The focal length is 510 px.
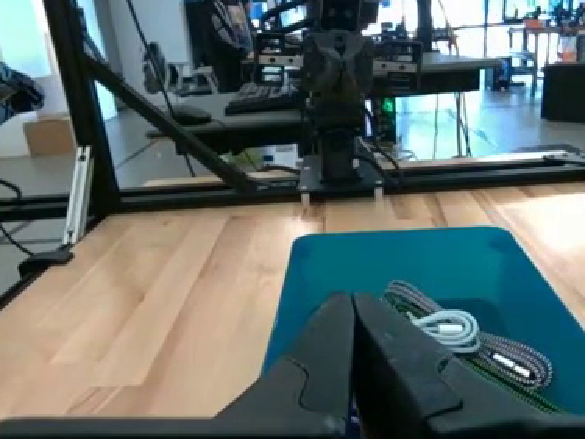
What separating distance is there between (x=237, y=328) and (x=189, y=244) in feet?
0.72

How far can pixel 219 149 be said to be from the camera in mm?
1069

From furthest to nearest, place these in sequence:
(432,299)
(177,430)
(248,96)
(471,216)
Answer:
1. (248,96)
2. (471,216)
3. (432,299)
4. (177,430)

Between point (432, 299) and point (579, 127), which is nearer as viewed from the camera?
point (432, 299)

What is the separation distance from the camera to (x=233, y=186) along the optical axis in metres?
0.78

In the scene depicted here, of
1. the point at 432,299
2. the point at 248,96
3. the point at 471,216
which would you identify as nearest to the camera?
the point at 432,299

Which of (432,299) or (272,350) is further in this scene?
(432,299)

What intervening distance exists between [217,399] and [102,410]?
0.272 feet

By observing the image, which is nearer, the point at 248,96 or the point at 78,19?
the point at 78,19

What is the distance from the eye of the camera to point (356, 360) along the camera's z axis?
3.46 inches

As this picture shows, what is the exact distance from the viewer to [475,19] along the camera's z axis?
4.45 metres

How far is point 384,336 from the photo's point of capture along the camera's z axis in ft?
0.27

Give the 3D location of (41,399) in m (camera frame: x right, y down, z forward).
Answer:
(-0.188, 0.135, 0.381)

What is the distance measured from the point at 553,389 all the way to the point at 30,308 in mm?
481

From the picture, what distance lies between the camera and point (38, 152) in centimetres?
472.1

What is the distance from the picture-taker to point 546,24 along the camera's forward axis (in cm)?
431.6

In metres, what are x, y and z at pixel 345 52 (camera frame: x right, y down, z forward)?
(0.056, -0.172, 0.520)

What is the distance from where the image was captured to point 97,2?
4.77m

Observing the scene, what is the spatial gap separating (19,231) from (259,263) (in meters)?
0.42

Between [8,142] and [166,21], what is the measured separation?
187.0 centimetres

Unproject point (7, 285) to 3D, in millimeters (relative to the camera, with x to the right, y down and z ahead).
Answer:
(-327, 75, 586)

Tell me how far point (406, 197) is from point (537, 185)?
0.634 feet

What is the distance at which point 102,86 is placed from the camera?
2.513 feet
